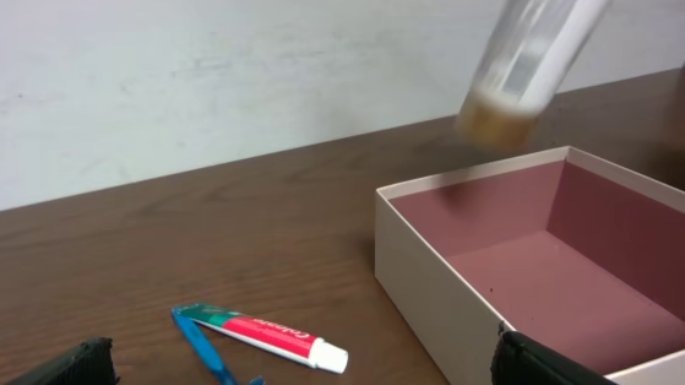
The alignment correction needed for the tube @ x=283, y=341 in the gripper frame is 0.009 m to the left and 0.139 m down.
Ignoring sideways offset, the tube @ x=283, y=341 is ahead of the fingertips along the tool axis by 0.150 m.
